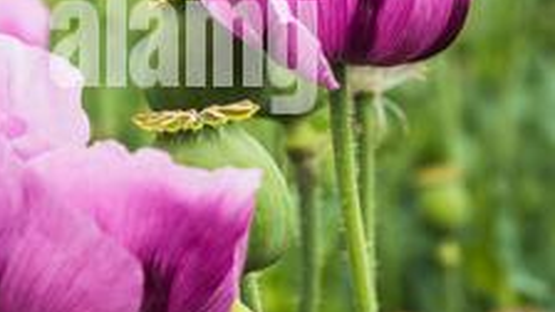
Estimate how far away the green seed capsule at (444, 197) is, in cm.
129.8
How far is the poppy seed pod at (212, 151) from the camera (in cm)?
50.1
